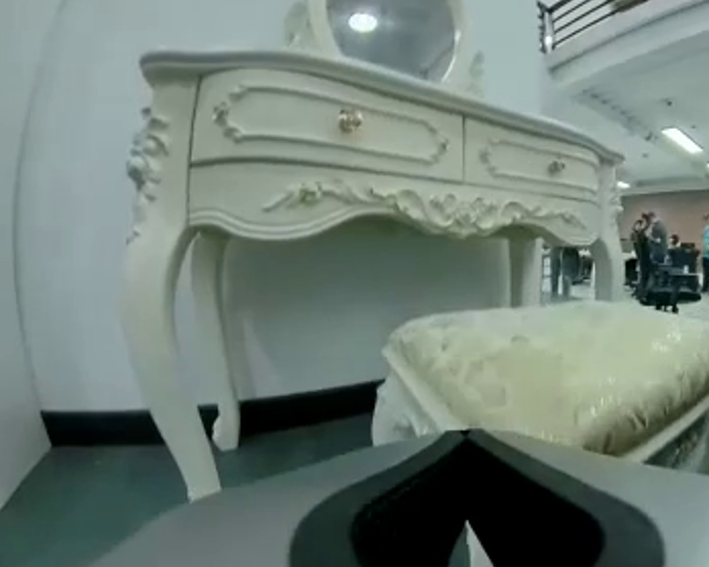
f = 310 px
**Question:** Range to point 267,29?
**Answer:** 68 cm

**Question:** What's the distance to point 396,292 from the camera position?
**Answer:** 86 cm

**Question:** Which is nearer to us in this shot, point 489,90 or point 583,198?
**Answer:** point 583,198

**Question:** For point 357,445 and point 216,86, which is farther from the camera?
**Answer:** point 357,445

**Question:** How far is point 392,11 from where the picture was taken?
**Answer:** 76 cm

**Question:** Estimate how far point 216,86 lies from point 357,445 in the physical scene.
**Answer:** 76 cm

